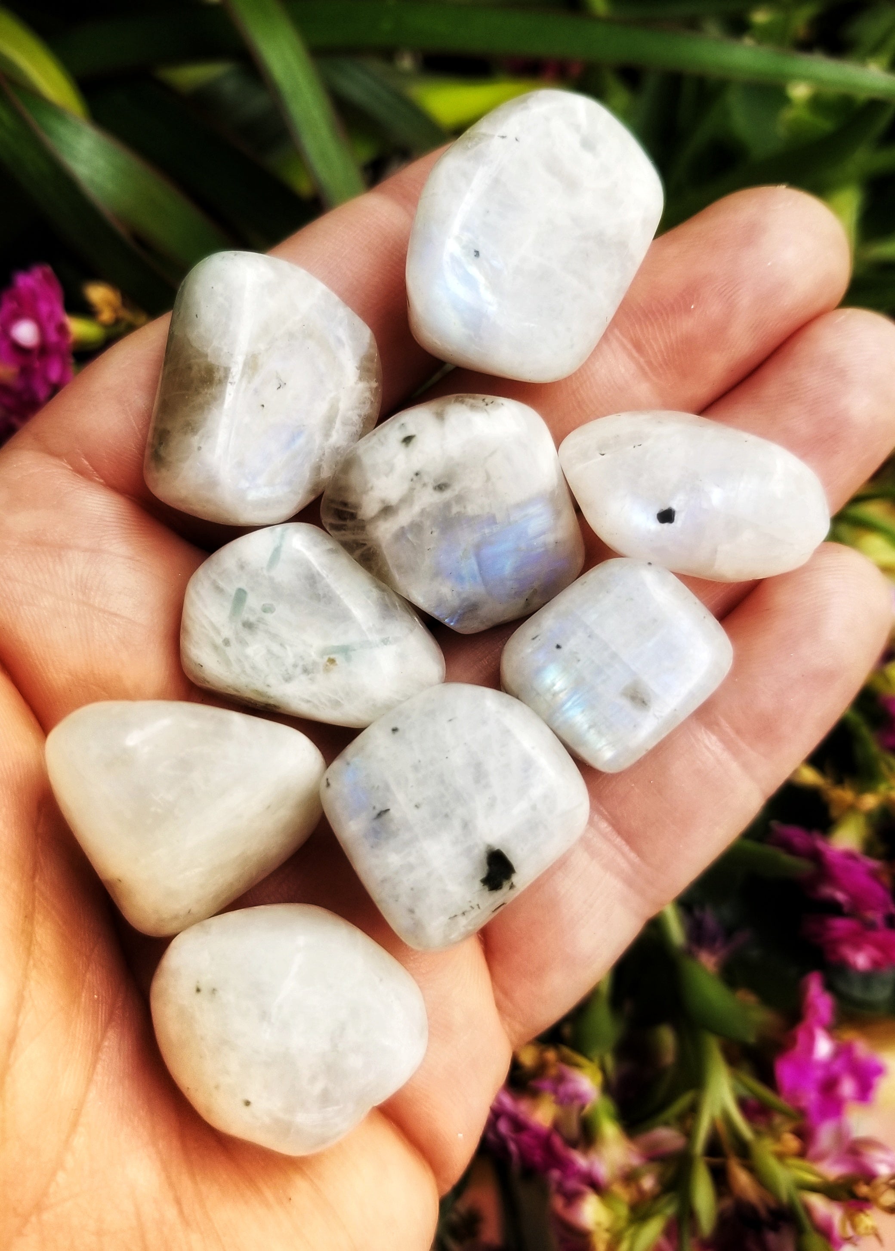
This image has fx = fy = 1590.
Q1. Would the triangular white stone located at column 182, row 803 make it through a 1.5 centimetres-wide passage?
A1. no

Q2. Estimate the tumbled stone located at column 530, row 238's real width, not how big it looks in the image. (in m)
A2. ~0.024 metres

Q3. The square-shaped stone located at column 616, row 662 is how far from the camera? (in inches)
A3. ~6.6 inches

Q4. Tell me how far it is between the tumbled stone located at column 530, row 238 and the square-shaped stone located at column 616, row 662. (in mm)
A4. ~47 millimetres

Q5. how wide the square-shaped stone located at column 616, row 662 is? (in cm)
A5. ~2.2 centimetres

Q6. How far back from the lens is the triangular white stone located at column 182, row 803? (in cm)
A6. ~15.9 centimetres

